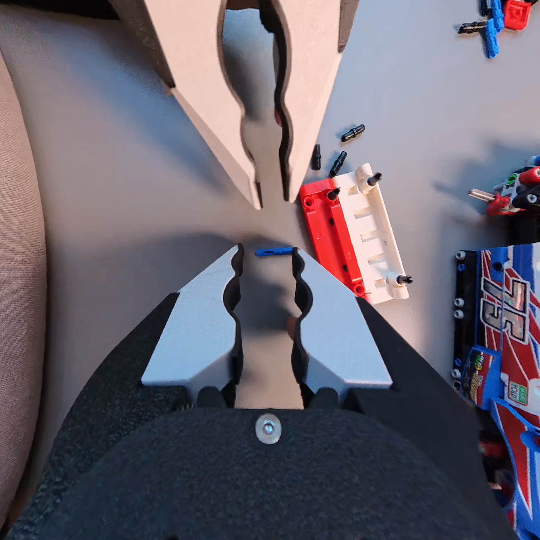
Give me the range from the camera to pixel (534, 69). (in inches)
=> Looks like 6.4 inches.
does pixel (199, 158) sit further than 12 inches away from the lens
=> Nope.
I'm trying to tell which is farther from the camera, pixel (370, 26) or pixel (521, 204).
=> The more distant is pixel (370, 26).
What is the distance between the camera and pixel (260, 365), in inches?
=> Roughly 6.1 inches.
